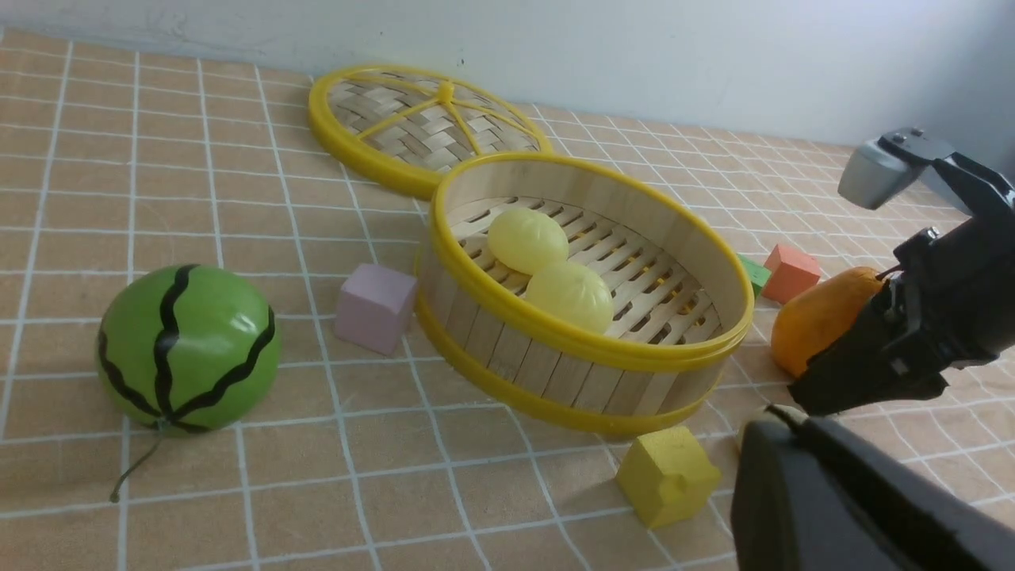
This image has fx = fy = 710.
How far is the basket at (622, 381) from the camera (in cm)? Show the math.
Physical size ≈ 19.0 cm
Opposite edges: (429, 228), (725, 361)
Size in the image = √((725 - 429)² + (361 - 228)²) = 325 px
Distance = focal length · physical size / size in the image = 710 · 19.0 / 325 = 41.5 cm
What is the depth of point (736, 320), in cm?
45.4
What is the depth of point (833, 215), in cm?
78.0
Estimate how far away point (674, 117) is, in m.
0.868
